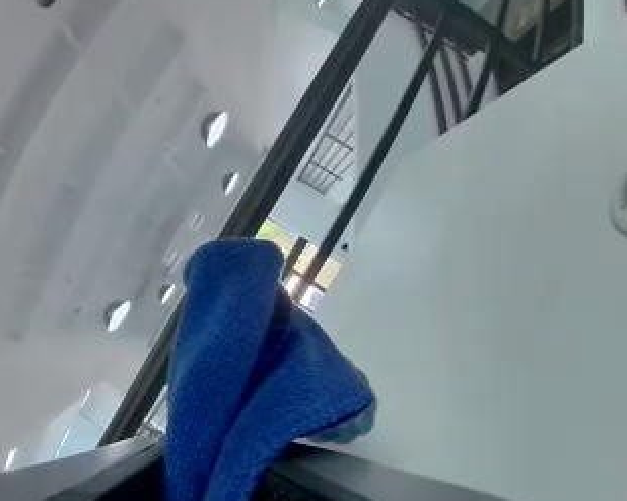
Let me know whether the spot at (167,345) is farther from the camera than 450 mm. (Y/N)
Y
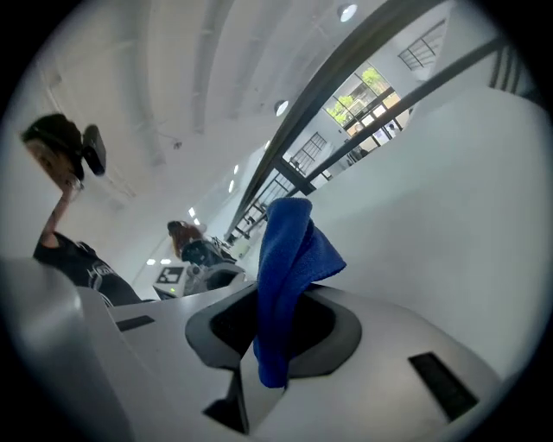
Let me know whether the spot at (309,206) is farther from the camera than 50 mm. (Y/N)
Y
